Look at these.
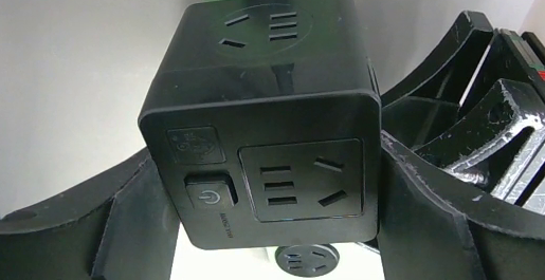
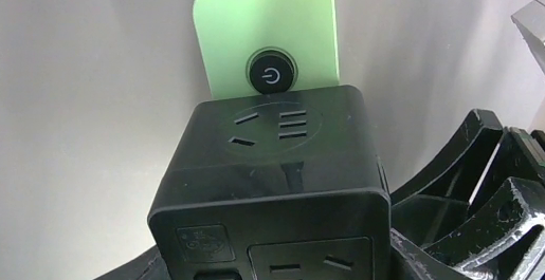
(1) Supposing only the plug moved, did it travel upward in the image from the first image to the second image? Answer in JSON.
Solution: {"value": "no"}
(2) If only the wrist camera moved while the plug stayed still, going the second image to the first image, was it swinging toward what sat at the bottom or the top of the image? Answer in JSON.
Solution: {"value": "the bottom"}
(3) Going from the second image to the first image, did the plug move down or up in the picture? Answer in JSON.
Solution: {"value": "up"}
